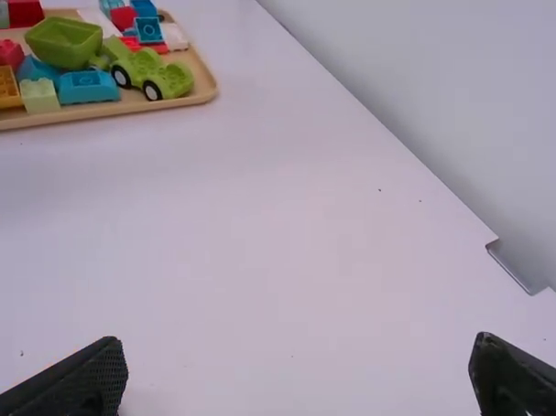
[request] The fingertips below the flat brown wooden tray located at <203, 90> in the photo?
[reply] Yes.
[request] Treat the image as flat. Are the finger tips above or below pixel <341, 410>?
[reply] In the image, the finger tips are above pixel <341, 410>.
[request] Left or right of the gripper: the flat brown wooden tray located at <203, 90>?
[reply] Hmm, left.
